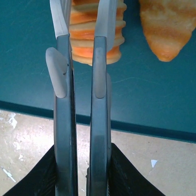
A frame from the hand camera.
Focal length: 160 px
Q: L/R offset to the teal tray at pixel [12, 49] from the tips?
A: Left 10.0 cm.
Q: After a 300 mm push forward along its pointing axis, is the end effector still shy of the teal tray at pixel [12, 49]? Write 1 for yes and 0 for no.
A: 0
